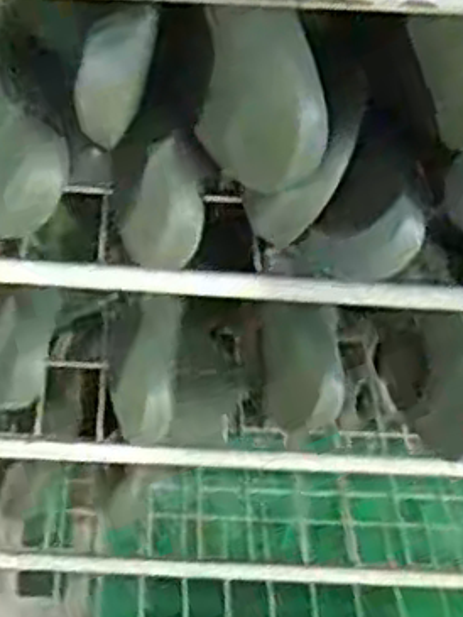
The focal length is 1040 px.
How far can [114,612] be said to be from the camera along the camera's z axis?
1.296 m

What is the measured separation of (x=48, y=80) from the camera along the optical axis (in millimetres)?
666

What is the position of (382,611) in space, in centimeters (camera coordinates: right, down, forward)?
(18.2, 36.7, 131.0)

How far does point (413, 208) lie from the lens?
64.6 cm

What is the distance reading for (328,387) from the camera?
0.886 meters

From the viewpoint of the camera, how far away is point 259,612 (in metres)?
1.332

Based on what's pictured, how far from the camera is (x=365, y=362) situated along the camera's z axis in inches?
34.66

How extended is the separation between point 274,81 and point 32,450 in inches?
16.97

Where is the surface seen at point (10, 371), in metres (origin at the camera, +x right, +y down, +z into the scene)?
(-0.178, 0.050, 0.826)

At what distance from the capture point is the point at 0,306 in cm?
82.4

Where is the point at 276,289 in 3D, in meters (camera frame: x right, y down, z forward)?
(0.029, -0.013, 0.683)

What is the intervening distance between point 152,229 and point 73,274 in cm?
6.2

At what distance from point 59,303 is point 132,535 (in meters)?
0.378

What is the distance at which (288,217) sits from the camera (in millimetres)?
619

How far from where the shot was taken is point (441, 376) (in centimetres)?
86.2
